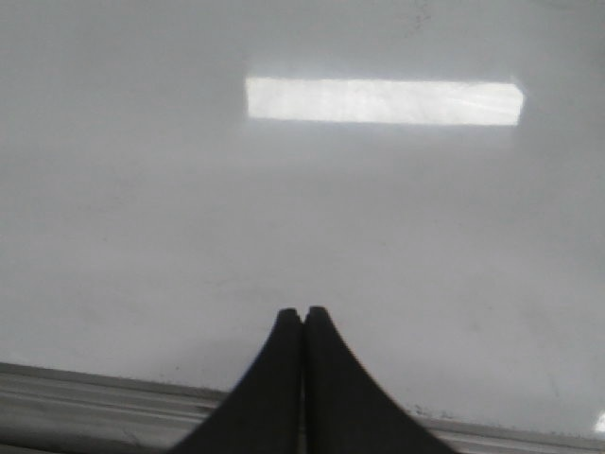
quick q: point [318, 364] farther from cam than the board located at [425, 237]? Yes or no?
No.
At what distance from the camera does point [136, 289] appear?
Approximately 6.2 inches.
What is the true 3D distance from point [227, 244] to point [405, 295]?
Approximately 2.5 inches.
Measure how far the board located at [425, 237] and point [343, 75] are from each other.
Approximately 2.7 inches.
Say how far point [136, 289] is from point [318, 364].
Approximately 3.7 inches.
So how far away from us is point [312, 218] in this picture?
Approximately 6.5 inches.
